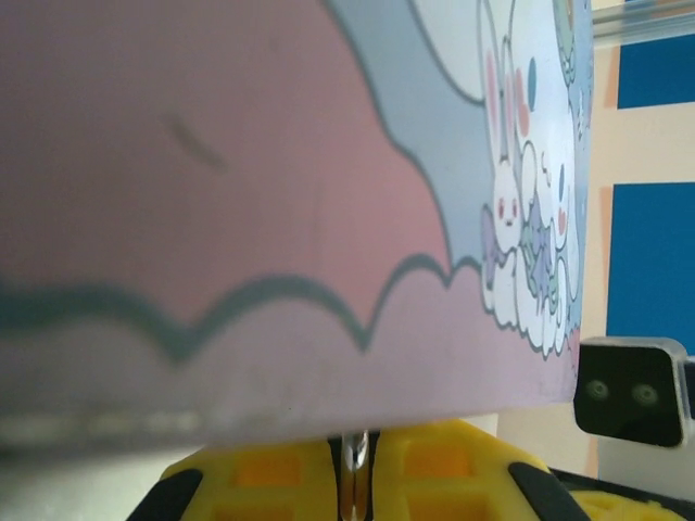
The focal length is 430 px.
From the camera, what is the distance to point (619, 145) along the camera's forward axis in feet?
1.972

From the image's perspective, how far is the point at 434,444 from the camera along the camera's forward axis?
0.070m

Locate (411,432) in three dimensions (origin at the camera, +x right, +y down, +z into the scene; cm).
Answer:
(1.1, 2.9, 7.2)

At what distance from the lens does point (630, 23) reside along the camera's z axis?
0.599 metres

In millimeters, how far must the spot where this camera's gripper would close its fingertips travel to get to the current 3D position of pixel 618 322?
599

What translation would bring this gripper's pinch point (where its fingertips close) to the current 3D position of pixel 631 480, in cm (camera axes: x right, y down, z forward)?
(11.8, 5.9, 8.5)

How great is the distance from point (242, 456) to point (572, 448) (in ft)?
2.101

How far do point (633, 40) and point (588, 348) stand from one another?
0.624 meters

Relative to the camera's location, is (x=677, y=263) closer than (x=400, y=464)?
No

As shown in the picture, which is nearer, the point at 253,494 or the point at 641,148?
the point at 253,494

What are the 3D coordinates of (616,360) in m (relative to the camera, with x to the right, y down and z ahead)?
(0.117, 0.045, 0.185)

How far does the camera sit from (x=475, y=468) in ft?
0.204

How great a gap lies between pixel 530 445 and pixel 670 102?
0.513 m

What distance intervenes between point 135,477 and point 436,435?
0.072 meters

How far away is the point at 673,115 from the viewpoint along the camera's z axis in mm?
577

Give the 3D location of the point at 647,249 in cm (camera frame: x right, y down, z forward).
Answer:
(40.1, -1.2, 56.7)

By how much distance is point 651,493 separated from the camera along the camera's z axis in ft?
0.559

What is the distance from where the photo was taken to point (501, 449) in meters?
0.066

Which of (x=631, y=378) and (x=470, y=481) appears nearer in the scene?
(x=470, y=481)

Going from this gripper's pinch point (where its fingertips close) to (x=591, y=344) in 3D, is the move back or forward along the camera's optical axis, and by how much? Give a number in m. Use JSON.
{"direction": "forward", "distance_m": 0.100}

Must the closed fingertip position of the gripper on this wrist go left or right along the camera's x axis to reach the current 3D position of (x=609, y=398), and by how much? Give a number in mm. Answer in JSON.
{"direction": "right", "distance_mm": 113}

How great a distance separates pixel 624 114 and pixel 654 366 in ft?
1.849

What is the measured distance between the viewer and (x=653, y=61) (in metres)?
0.598

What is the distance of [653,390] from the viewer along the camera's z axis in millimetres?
175

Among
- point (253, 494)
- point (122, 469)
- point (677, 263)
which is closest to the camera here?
point (253, 494)

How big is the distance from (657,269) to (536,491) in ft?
2.073

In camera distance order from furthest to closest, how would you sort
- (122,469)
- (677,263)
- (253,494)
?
(677,263), (122,469), (253,494)
